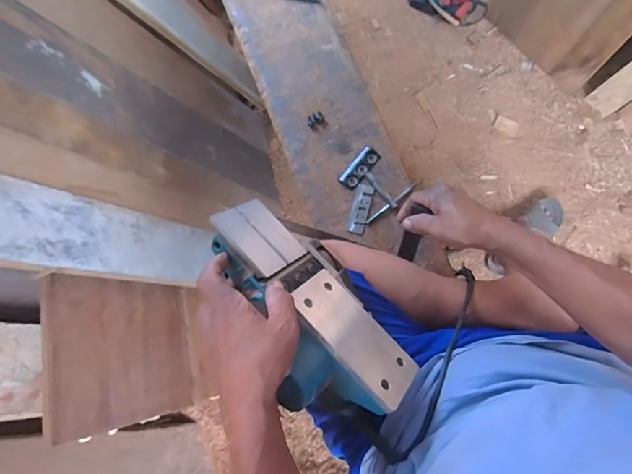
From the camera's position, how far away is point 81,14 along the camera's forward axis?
76.5 centimetres

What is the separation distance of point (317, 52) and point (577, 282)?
0.576 m

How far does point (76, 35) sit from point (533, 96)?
125.7cm

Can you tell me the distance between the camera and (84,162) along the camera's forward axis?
67.5 centimetres

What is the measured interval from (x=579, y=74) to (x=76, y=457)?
61.44 inches

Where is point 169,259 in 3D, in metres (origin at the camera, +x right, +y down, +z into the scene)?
(-0.264, 0.040, 0.755)

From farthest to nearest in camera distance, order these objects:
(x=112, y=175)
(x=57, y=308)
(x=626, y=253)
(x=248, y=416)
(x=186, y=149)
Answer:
(x=626, y=253), (x=186, y=149), (x=112, y=175), (x=57, y=308), (x=248, y=416)

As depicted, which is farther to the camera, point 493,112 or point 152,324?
point 493,112

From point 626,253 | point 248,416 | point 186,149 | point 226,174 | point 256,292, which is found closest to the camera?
point 248,416

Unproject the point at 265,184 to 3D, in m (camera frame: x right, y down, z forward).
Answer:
(-0.143, -0.151, 1.179)

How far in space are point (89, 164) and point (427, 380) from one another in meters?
0.613

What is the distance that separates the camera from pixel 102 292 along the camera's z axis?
0.684m

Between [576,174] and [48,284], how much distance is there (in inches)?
53.15

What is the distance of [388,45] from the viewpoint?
1.378 metres

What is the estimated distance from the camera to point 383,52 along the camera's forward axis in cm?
137.5

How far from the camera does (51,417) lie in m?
0.576

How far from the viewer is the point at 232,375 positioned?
364 millimetres

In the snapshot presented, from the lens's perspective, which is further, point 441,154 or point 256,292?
point 441,154

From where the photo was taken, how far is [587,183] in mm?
1182

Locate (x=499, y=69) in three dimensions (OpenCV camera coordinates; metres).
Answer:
(0.615, -0.559, 1.313)

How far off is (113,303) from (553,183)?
121.9 cm

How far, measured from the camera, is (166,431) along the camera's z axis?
82.1 cm

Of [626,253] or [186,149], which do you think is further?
[626,253]
